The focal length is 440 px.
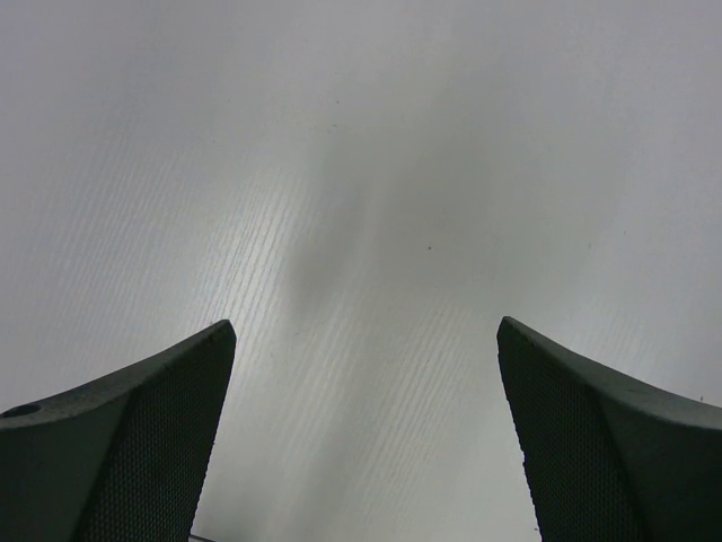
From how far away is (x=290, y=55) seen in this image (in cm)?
26.1

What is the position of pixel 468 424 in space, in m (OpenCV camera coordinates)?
(0.068, 0.101, 0.295)

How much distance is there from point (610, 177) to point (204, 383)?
0.914 feet

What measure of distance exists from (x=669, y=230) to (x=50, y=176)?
0.392 meters

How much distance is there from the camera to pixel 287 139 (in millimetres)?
266

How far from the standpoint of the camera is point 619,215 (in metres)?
0.290

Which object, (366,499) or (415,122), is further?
(366,499)

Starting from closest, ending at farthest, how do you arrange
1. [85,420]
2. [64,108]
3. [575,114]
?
[85,420] → [64,108] → [575,114]

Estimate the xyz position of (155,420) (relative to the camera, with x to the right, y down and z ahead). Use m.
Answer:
(-0.046, 0.032, 0.094)

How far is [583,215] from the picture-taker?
0.944ft

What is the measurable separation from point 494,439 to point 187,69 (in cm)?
30.4

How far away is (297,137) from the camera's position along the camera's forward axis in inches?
10.49

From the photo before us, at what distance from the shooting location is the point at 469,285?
285mm

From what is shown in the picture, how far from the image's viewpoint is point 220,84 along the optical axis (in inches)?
10.21

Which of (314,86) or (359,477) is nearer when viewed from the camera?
(314,86)

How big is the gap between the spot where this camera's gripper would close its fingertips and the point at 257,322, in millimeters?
143

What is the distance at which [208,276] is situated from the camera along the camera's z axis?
270 mm

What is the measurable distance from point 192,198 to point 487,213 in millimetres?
183

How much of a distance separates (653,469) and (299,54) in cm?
26.6

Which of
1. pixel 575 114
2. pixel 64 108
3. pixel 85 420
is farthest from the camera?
pixel 575 114

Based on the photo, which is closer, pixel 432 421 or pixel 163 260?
pixel 163 260

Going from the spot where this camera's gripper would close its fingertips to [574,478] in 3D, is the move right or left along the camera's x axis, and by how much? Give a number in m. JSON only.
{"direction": "right", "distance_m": 0.045}

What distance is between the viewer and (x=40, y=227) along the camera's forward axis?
10.17 inches

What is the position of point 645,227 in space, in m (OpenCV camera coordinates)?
(0.186, -0.030, 0.293)

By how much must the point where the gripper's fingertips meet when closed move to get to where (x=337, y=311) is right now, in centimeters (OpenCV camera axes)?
(-1.7, 0.5, 13.0)

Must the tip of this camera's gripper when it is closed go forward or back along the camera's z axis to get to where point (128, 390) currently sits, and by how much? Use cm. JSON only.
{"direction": "back", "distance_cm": 6.2}

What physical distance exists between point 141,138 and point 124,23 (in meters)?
0.065
